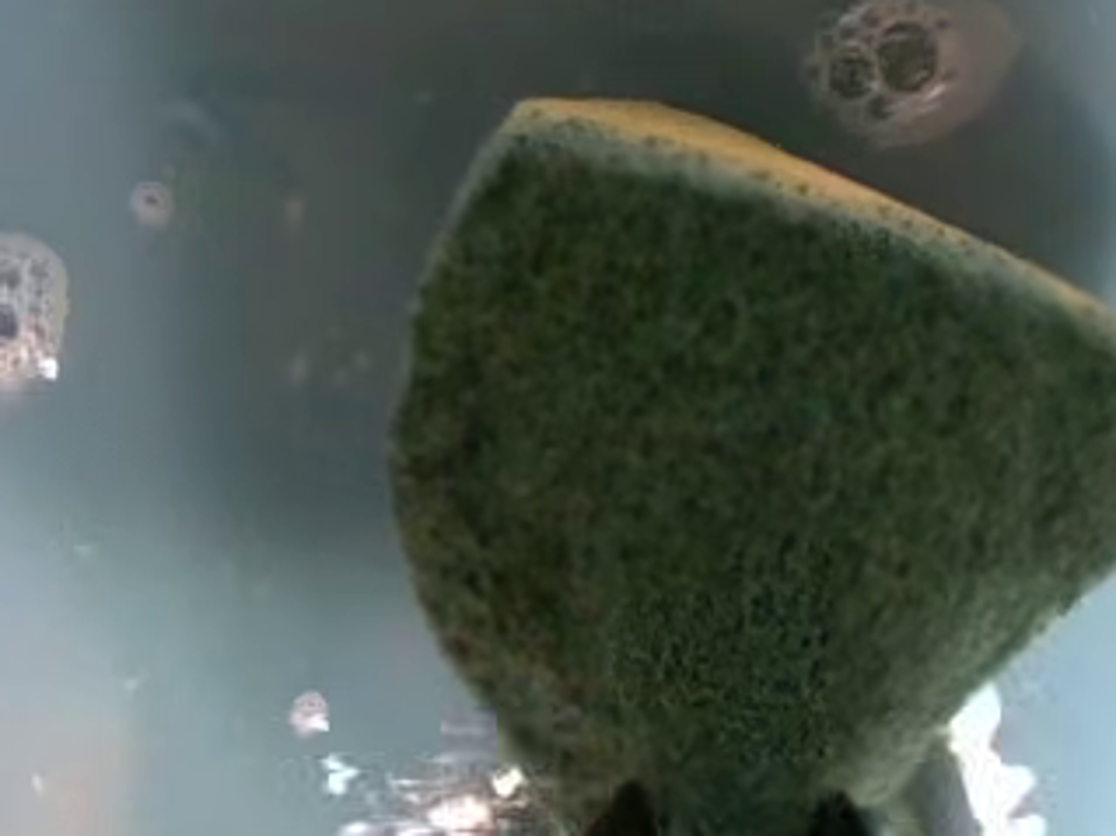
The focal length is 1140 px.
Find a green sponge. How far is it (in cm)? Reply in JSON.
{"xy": [795, 445], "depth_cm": 8.7}
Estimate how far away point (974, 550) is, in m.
0.091
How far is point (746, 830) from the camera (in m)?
0.088
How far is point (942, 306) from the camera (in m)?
0.087
